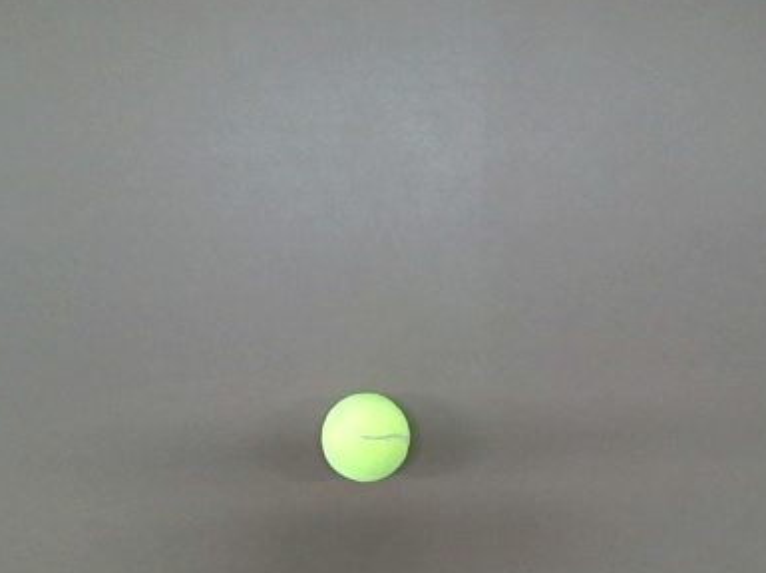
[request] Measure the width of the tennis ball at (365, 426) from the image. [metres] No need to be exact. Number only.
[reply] 0.07
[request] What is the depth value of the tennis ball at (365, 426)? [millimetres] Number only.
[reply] 571
